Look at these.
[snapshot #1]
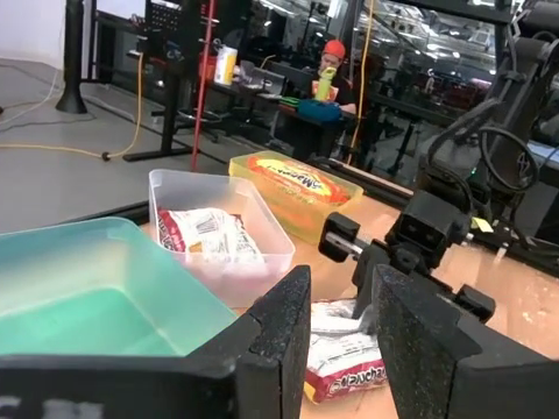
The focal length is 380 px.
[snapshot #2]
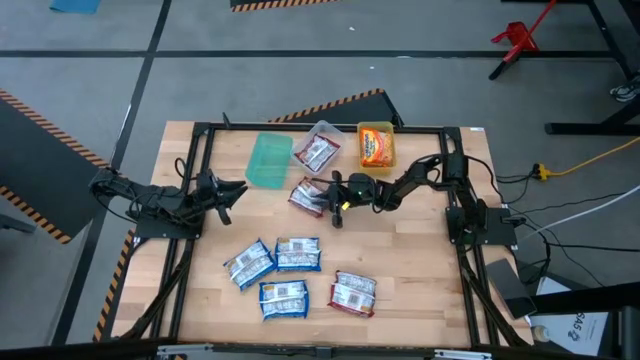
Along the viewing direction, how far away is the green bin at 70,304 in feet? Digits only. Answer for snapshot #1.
1.1
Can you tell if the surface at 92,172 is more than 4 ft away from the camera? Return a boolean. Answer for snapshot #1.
true
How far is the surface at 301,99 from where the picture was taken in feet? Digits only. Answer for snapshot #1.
7.7
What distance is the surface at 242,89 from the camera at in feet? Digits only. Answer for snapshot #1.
7.6
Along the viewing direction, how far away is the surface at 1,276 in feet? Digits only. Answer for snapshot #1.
1.0
